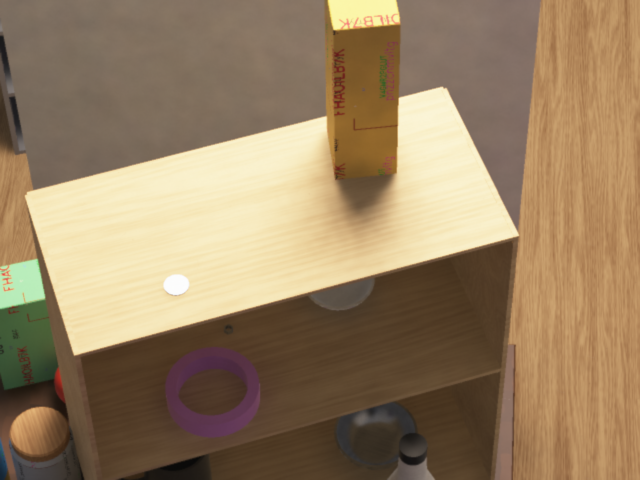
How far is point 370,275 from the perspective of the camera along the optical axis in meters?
2.022

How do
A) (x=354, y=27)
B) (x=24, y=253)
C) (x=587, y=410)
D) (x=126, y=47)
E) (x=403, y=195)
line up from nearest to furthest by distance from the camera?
(x=354, y=27) → (x=403, y=195) → (x=126, y=47) → (x=587, y=410) → (x=24, y=253)

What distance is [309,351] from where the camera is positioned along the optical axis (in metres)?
2.246

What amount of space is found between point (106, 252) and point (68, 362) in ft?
0.437

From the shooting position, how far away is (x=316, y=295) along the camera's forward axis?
2.283 metres

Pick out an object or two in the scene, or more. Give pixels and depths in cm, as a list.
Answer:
- box (362,86): 199.2 cm

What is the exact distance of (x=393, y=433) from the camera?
2444 millimetres

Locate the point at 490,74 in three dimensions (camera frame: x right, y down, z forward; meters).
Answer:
(0.219, -0.213, 2.658)

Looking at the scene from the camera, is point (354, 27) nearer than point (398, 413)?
Yes

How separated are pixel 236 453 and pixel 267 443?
0.127 feet

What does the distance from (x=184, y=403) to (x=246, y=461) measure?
0.245 meters

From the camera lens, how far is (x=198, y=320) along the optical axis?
78.39 inches

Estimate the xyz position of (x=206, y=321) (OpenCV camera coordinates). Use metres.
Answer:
(-0.109, 0.079, 1.994)

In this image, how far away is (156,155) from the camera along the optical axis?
283.5cm

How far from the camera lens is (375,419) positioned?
2.452m

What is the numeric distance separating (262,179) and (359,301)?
22.8cm

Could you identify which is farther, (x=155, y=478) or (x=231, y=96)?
(x=231, y=96)

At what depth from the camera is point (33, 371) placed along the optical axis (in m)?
2.488
